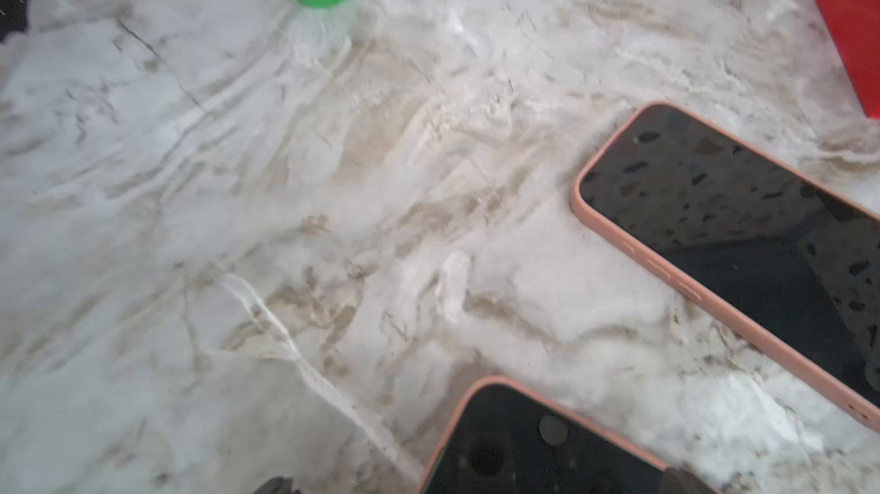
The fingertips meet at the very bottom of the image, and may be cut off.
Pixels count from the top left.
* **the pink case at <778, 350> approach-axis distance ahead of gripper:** 2.1 inches
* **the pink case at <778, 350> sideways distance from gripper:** 4.4 inches right
